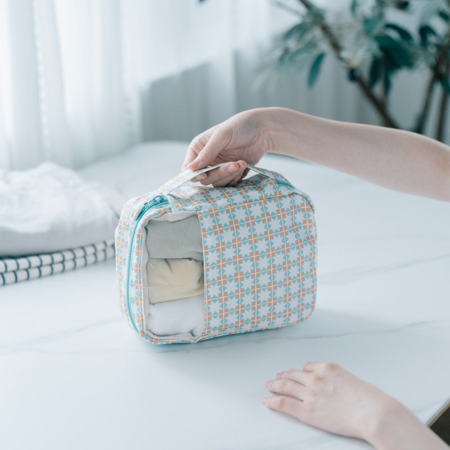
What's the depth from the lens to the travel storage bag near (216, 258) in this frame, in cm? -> Roughly 118.3 centimetres from the viewpoint.
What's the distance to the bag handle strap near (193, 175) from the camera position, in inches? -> About 47.8 inches from the camera.
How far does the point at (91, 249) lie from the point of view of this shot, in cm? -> Roughly 149.0 centimetres from the viewpoint.
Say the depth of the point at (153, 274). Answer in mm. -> The camera is 1181 millimetres from the point at (153, 274).
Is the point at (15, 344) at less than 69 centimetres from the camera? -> No.
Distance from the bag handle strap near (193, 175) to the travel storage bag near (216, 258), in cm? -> Just about 11.3 centimetres.
